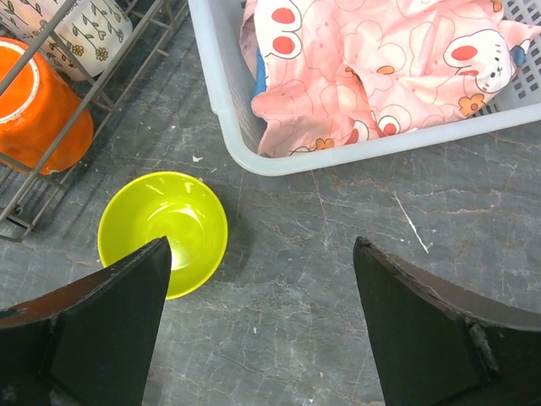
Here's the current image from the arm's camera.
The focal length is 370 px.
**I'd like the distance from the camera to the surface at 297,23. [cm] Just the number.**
33.2

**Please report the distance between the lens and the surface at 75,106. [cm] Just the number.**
30.7

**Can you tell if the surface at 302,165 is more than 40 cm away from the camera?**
no

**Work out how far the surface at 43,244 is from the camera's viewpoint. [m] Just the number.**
0.364

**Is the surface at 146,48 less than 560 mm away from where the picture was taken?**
yes

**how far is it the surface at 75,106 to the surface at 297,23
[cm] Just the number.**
20.9

